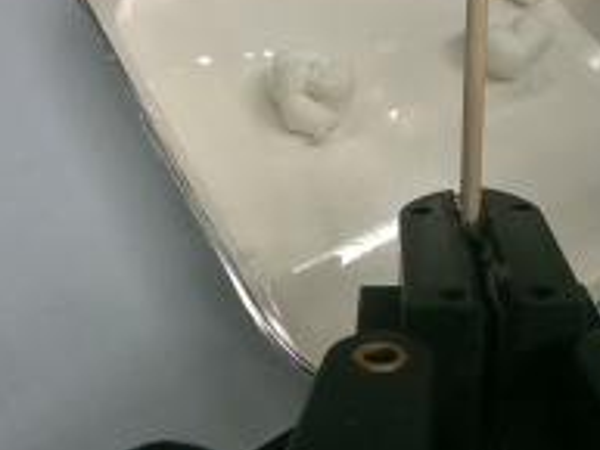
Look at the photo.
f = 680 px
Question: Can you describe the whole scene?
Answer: A black gripper holds a thin wooden stick upright over a pale, shiny tray with a metallic-looking rim. A few soft-looking white lumps are spread out on the tray. The tray rests on a plain grey-blue surface.

Question: Range to point (101, 57)? (Unit: cm) Number only.
Answer: 18.2

Question: Depth check: which is nearer the camera, point (418, 147) or point (514, 265)?
Answer: point (514, 265)

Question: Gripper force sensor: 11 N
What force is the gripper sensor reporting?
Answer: The gripper force sensor is reporting 11 N.

Question: Which is closer to the camera if you compare point (455, 336) and point (160, 228)?
Answer: point (455, 336)

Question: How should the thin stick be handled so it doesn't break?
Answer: Grip it gently, without bending it.

Question: How far off is the white tray @ (150, 113) from whoever took this picture? (Unit: cm) Number only.
Answer: 15.1

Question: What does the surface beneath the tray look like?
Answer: It is a plain, smooth, grey-blue surface.

